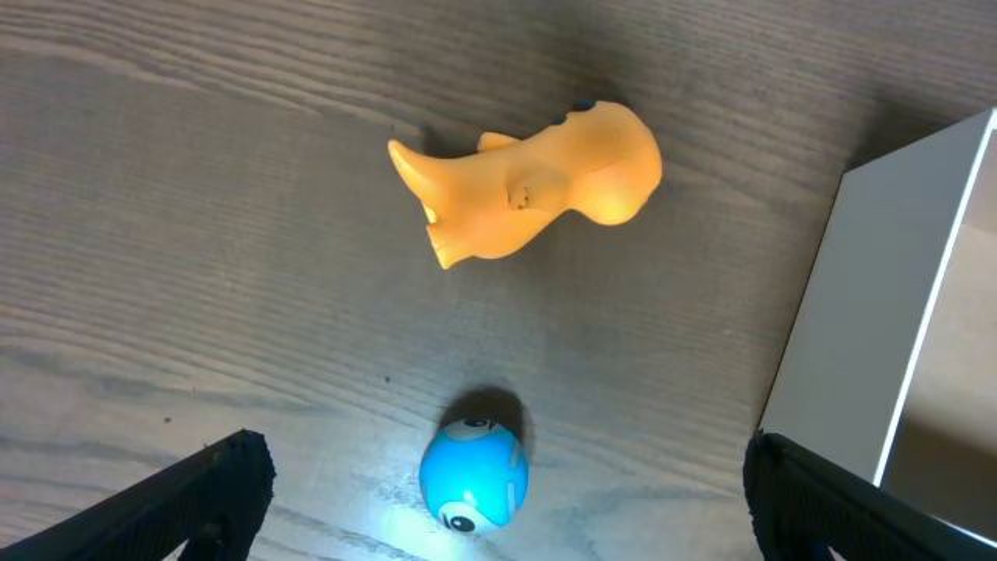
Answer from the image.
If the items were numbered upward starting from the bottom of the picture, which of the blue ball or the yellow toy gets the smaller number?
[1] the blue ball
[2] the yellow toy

[1] the blue ball

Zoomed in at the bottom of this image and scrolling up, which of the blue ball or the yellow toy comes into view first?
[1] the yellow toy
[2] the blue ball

[2] the blue ball

